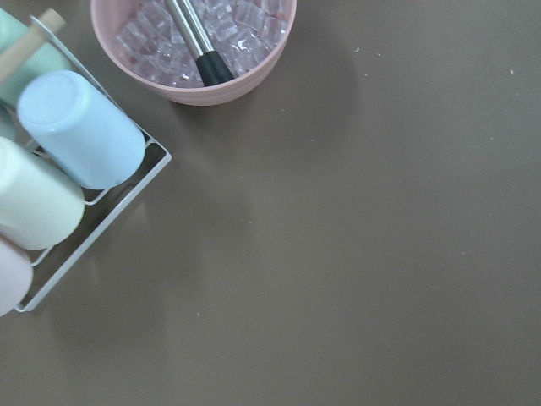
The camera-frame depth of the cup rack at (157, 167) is 43.5 cm.
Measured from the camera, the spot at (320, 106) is 45.4 cm away.
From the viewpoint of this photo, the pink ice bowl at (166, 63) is 41.3 cm away.
